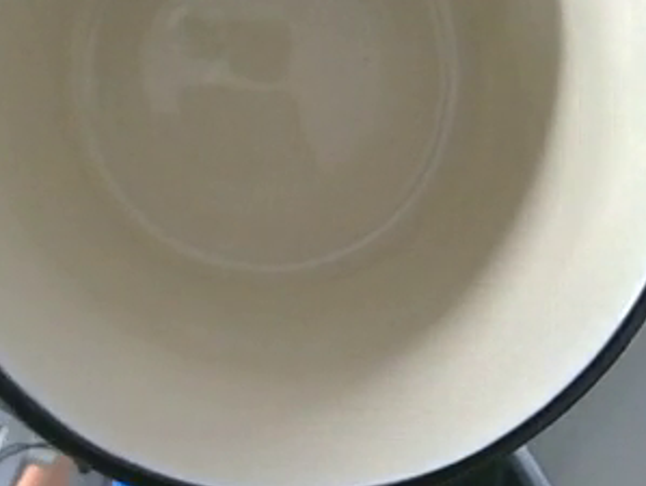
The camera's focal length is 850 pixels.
Find the distance between the spot at pixel (x=616, y=55) and the camera.
Answer:
104 mm
how far away is the spot at pixel (x=616, y=55) from the spot at pixel (x=18, y=50)
Answer:
73 mm
Find the distance between the spot at pixel (x=545, y=221) and the camera.
Answer:
114 mm
Depth estimate for the spot at pixel (x=18, y=50), please.
Answer:
107 mm
Depth reading at the spot at pixel (x=377, y=230)?
Answer:
132 mm
